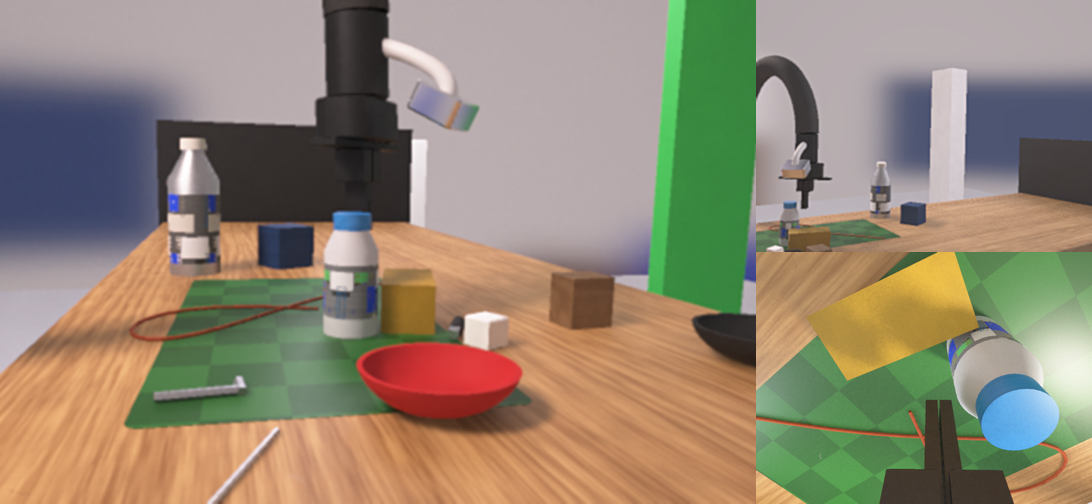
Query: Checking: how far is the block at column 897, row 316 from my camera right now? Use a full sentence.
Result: The estimated depth of the block at column 897, row 316 from the camera is 5.0 in.
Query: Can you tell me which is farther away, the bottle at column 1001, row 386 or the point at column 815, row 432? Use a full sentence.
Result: Of the pair the bottle at column 1001, row 386 and the point at column 815, row 432, the one farther out is the point at column 815, row 432.
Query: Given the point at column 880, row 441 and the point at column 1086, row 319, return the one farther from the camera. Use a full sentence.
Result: Between the point at column 880, row 441 and the point at column 1086, row 319, the object deeper in the scene is the point at column 880, row 441.
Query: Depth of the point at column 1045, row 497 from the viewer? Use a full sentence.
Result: Along the camera's viewing axis, the point at column 1045, row 497 is 10.0 in out.
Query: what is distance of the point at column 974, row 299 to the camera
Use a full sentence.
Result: The z-distance from the camera to the point at column 974, row 299 is 6.3 in.
